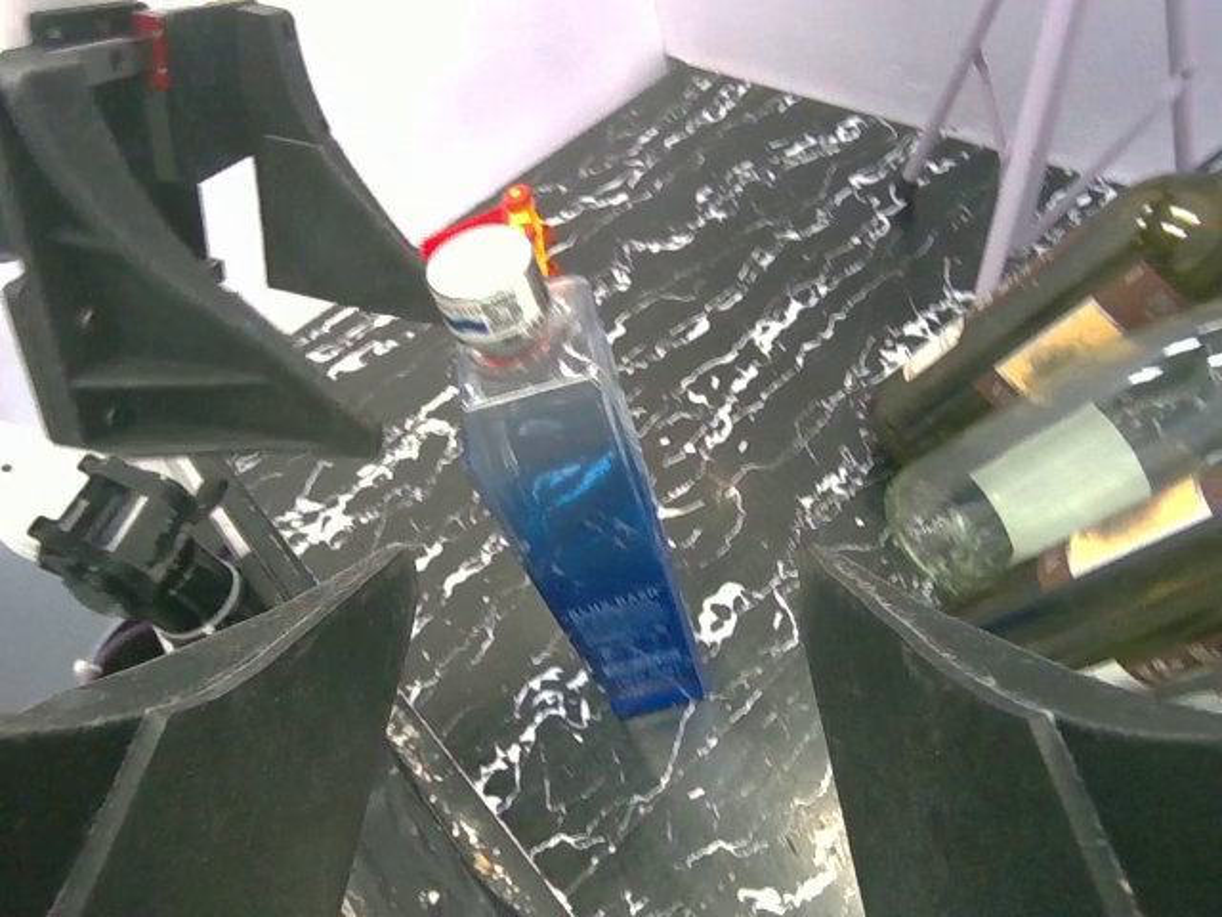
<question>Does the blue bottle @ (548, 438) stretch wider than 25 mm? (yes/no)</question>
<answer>yes</answer>
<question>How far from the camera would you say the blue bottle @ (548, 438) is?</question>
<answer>248 mm</answer>
